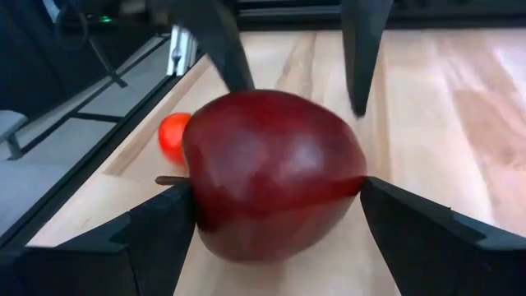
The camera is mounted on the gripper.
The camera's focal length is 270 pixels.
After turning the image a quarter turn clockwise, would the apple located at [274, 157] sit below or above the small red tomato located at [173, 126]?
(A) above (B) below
(B)
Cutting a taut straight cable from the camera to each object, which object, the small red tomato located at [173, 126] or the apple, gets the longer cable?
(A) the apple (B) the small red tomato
(B)
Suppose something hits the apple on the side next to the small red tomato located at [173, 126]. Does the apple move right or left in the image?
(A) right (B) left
(A)
